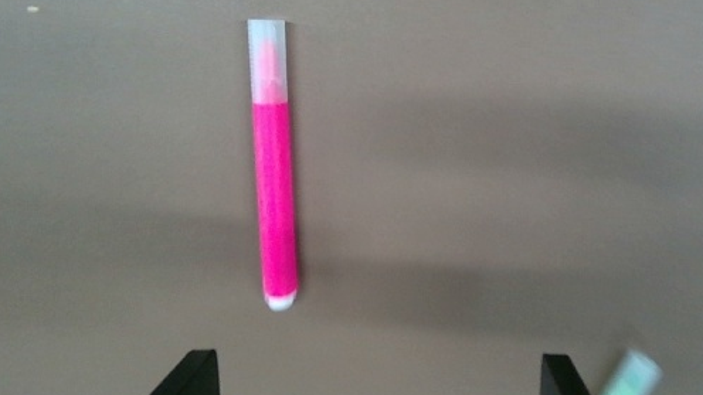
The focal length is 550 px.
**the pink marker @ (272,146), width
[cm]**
1.6 centimeters

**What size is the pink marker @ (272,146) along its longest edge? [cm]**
13.5 centimeters

